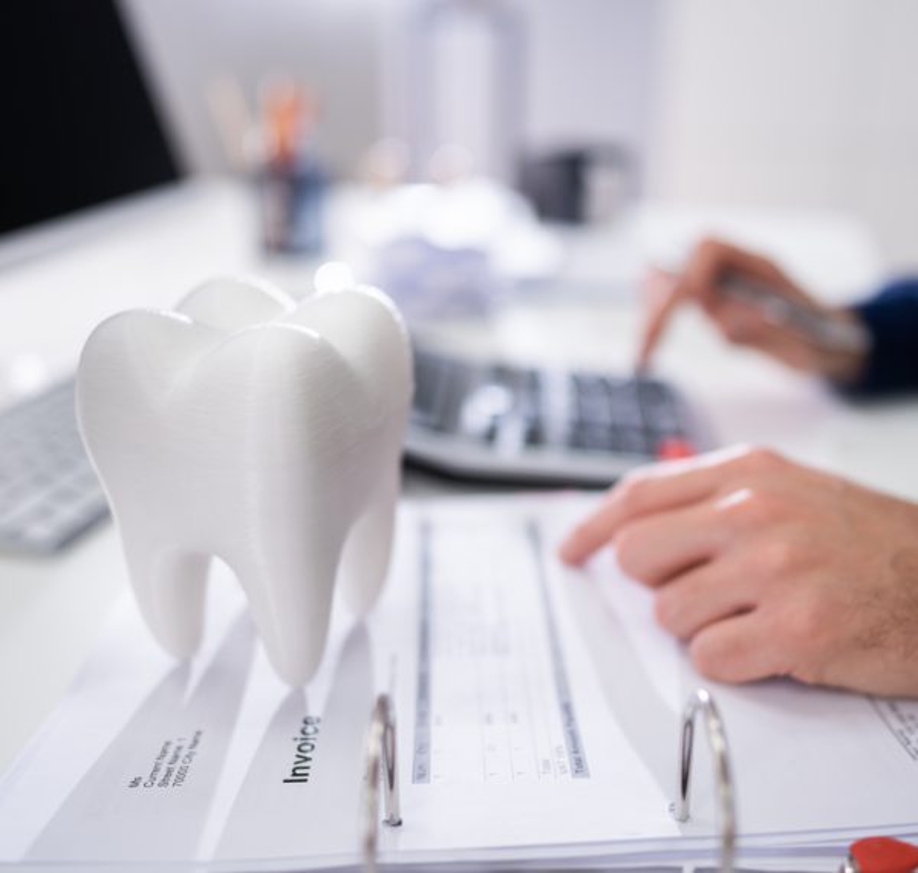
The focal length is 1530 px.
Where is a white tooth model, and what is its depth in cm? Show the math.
Position in the image: (251, 454)
Endpoints: (236, 279), (282, 677)
Size in the image = √((282 − 236)² + (677 − 279)²) = 401 px
Real size ≈ 13.4 cm
Distance = focal length × real size ÷ size in the image = 1530 × 13.4 ÷ 401 = 51.1 cm
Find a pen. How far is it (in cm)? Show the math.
Position in the image: (796, 314)
Endpoints: (721, 279), (866, 346)
Size in the image = √((866 − 721)² + (346 − 279)²) = 160 px
Real size ≈ 9.0 cm
Distance = focal length × real size ÷ size in the image = 1530 × 9.0 ÷ 160 = 86.1 cm
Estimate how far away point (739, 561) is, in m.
0.559
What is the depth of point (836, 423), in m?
0.809
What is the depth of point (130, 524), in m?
0.528
